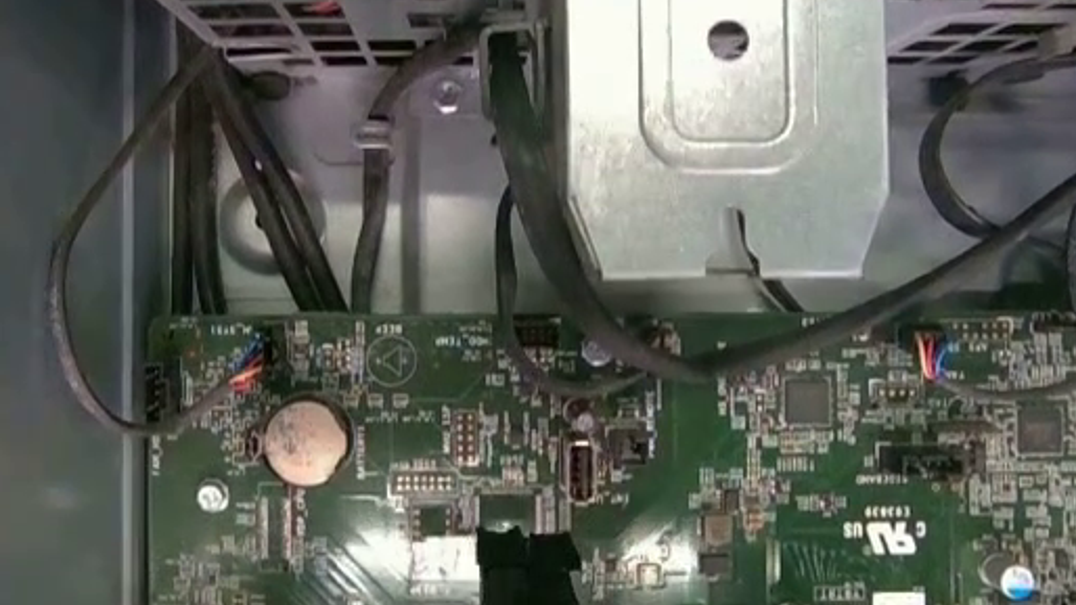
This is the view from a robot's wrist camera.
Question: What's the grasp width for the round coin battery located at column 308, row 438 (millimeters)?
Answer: 22 millimetres

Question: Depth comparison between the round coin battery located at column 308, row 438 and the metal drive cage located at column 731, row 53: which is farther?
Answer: the round coin battery

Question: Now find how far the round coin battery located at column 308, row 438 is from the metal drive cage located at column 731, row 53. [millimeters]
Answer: 131 millimetres

